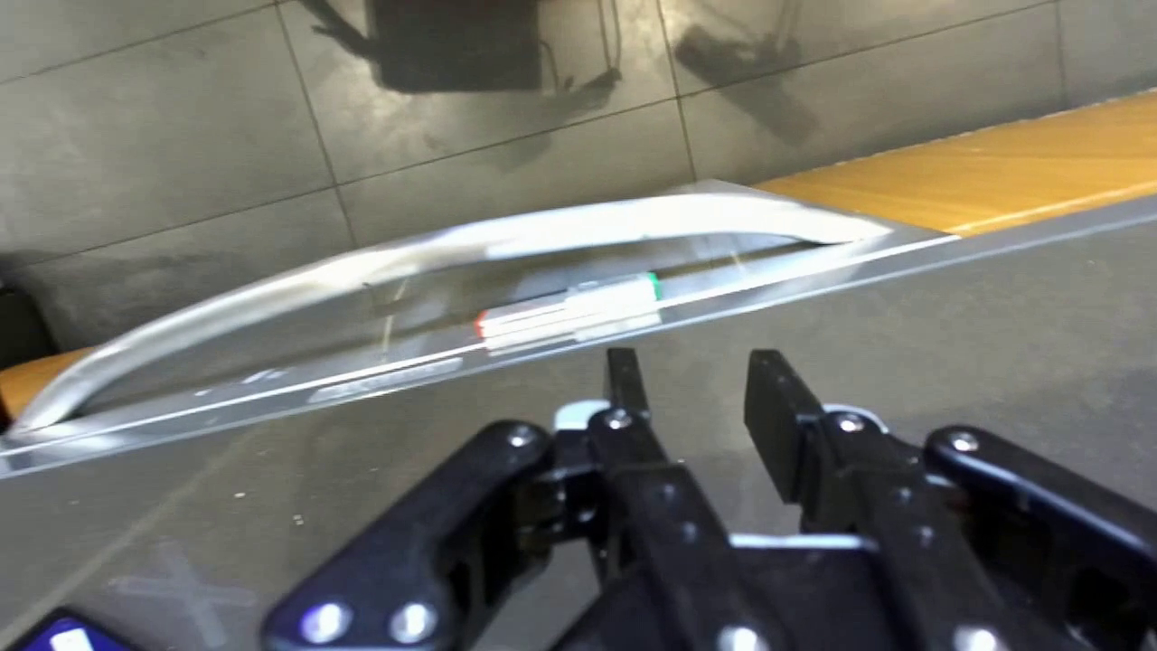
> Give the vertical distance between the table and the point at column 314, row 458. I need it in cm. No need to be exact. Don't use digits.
Zero centimetres.
